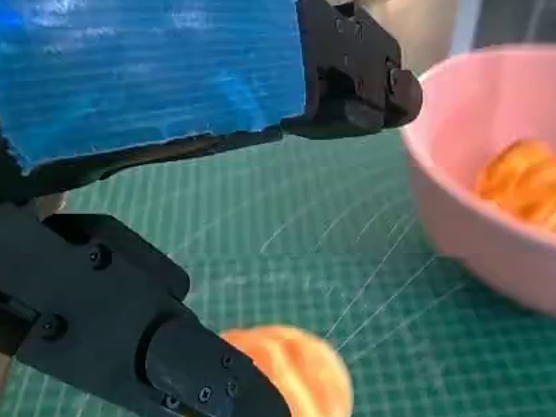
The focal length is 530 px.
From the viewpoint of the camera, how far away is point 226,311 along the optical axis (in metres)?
0.293

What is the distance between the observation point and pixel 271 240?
0.333 m

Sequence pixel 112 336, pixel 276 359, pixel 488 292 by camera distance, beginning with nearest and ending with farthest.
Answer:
pixel 112 336 → pixel 276 359 → pixel 488 292

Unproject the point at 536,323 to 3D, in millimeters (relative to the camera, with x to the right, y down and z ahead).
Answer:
(140, 62, 275)

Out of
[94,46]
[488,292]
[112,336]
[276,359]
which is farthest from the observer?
[488,292]

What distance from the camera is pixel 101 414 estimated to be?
25.0cm

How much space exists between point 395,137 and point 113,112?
0.369m

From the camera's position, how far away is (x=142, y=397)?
0.300ft

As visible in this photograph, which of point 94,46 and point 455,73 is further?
point 455,73

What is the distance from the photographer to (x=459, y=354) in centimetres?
26.5

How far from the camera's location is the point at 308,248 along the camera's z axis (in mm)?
326

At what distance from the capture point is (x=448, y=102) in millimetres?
319

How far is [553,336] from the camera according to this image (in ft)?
0.883

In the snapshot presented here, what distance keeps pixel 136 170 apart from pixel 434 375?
253mm

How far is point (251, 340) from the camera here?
219 mm

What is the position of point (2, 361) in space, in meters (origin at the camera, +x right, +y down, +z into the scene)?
(-0.141, 0.078, 0.276)

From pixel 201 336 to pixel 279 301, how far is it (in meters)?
0.201

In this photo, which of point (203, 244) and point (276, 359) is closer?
point (276, 359)

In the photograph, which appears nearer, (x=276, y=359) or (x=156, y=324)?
(x=156, y=324)

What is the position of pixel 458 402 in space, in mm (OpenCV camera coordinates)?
(86, 93, 245)

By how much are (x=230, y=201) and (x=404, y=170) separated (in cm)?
12.7

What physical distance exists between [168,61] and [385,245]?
27.3 cm

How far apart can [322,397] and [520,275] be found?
10.5cm
